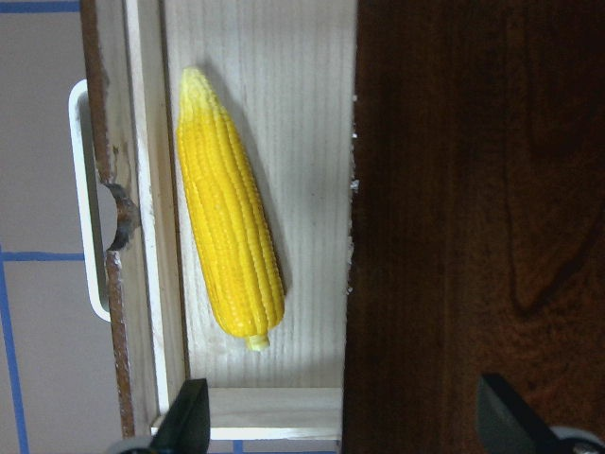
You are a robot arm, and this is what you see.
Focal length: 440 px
- the corn at 232,235_width: 4.7 centimetres
- physical length of the corn at 232,235: 19.4 centimetres
- the corn at 232,235 camera distance: 28.2 centimetres
